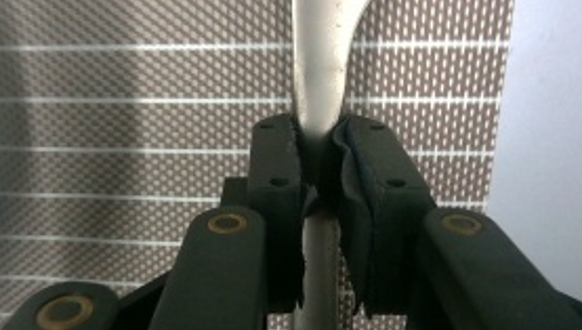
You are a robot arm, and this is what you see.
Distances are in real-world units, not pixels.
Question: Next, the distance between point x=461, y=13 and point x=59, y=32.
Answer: about 0.095 m

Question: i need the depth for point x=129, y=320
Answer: about 0.067 m

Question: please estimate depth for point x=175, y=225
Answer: about 0.123 m

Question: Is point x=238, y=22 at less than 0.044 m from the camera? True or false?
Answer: false

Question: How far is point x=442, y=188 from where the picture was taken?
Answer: about 0.117 m

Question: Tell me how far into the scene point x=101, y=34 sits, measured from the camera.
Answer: about 0.109 m

